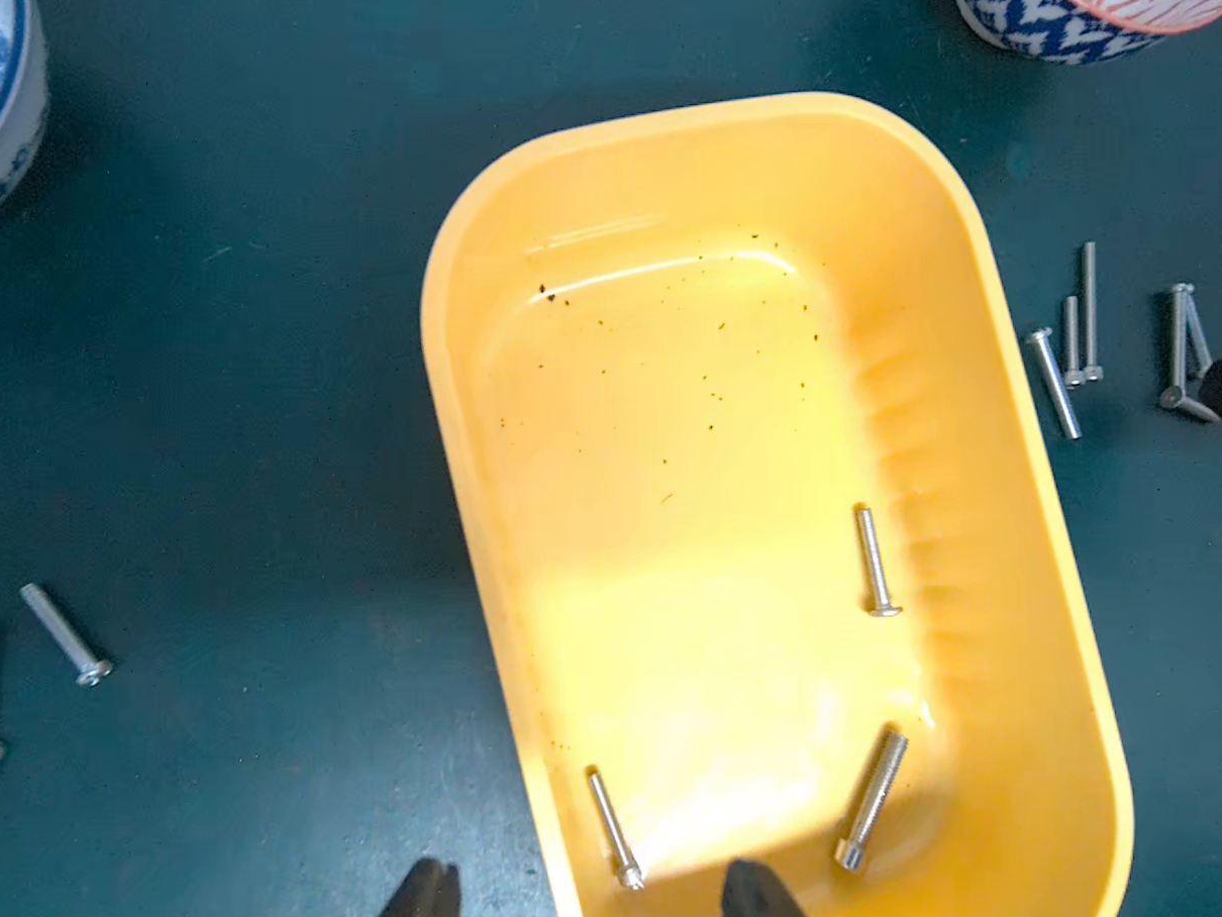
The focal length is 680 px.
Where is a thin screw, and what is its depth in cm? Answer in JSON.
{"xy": [34, 595], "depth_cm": 20.2}
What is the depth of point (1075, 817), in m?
0.206
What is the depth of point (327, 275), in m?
0.225
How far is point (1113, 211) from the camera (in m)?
0.282
